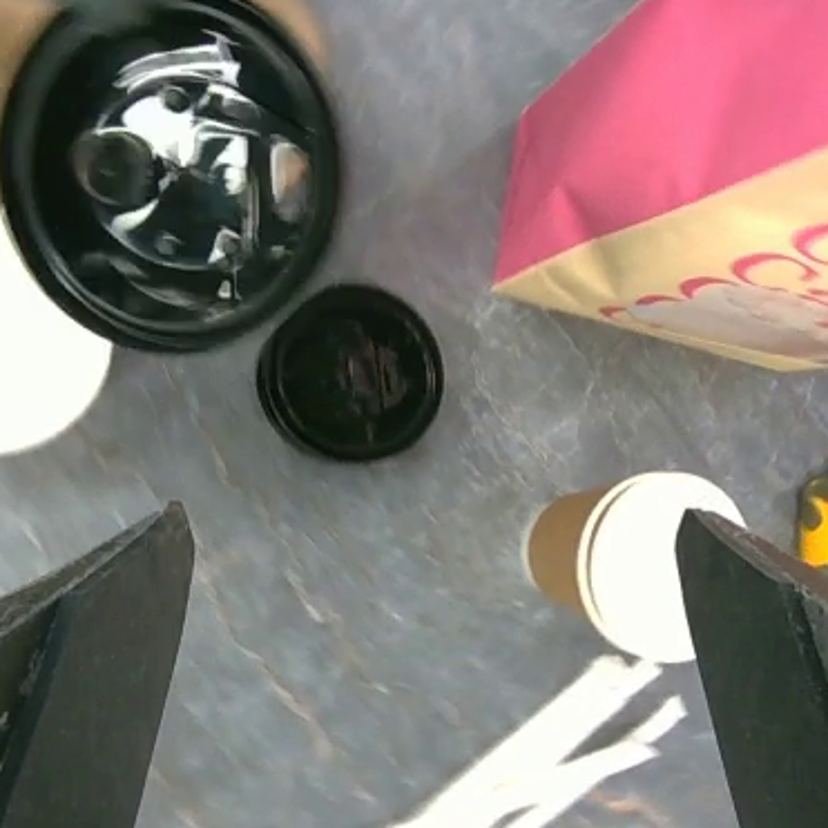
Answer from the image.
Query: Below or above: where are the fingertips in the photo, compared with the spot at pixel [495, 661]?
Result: The fingertips appear above the spot at pixel [495, 661] in the photo.
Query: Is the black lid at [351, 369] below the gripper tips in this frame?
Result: No.
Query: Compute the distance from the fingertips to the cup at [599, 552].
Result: Close to 0.262 metres.
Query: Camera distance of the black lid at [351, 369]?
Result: Looks like 0.442 metres.
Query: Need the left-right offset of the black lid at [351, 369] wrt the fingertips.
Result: 0.043 metres to the left to line up with the black lid at [351, 369].
